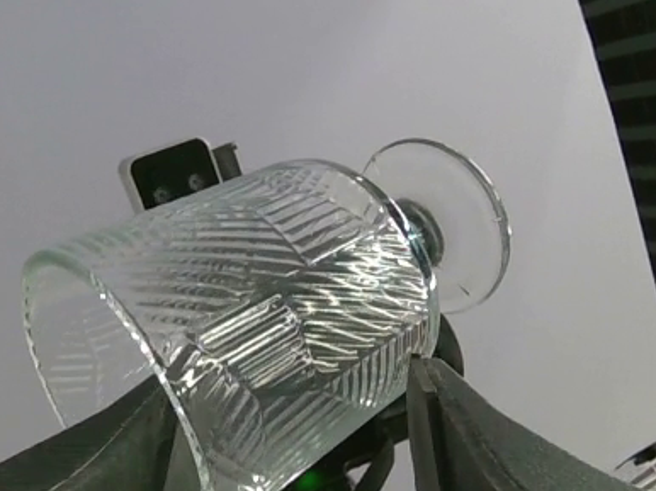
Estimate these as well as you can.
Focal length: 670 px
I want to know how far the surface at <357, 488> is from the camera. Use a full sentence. Measured from the camera, the surface at <357, 488> is 14.9 inches away.
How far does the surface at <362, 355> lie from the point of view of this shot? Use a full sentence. Along the camera's viewing axis, the surface at <362, 355> is 5.5 inches out.
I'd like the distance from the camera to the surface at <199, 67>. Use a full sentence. The camera depth at the surface at <199, 67> is 27.3 inches.
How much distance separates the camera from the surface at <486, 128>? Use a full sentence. The surface at <486, 128> lies at roughly 30.3 inches from the camera.
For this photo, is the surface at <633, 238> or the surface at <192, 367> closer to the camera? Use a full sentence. Between the surface at <192, 367> and the surface at <633, 238>, the nearer to the camera turns out to be the surface at <192, 367>.
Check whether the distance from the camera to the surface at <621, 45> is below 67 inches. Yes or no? no
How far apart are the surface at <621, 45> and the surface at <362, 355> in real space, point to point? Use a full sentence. The estimated distance from the surface at <362, 355> to the surface at <621, 45> is 95.1 inches.
